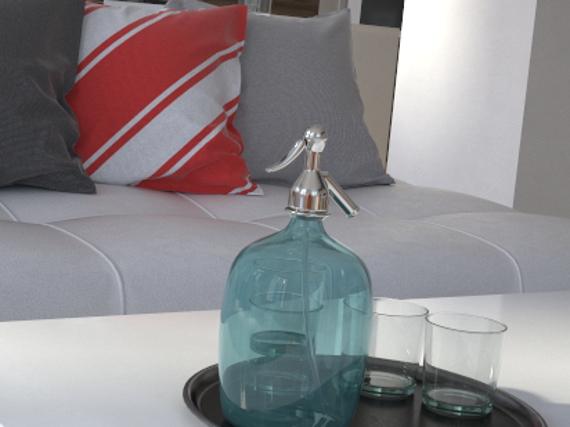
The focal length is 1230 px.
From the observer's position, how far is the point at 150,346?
130 centimetres

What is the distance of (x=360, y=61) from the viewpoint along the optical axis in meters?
6.14

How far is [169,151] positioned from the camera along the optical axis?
8.24 ft

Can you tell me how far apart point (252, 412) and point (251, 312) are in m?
0.08

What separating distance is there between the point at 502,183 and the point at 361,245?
2.40 m

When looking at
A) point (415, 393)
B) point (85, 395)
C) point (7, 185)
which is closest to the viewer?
point (85, 395)

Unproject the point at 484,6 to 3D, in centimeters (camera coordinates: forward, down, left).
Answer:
(456, -78, -75)

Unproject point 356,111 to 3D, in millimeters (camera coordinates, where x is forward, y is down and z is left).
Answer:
(2878, -241, -168)

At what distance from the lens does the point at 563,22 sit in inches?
174

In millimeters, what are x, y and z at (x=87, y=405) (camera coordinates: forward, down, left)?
(1085, 167, 171)

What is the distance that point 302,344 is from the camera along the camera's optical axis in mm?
1001

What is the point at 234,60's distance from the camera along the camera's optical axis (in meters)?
2.71

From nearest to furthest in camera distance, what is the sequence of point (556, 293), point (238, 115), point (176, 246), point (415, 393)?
point (415, 393) → point (556, 293) → point (176, 246) → point (238, 115)

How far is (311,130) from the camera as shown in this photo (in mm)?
1031

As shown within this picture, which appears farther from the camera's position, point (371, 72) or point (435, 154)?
point (371, 72)

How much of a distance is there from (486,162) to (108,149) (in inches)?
92.8

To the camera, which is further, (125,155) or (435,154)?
(435,154)

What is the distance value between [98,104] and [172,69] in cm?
17

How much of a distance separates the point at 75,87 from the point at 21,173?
0.27m

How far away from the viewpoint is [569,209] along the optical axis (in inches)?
182

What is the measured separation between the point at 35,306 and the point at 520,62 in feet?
9.78

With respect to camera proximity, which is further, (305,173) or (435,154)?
(435,154)

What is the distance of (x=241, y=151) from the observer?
2632mm
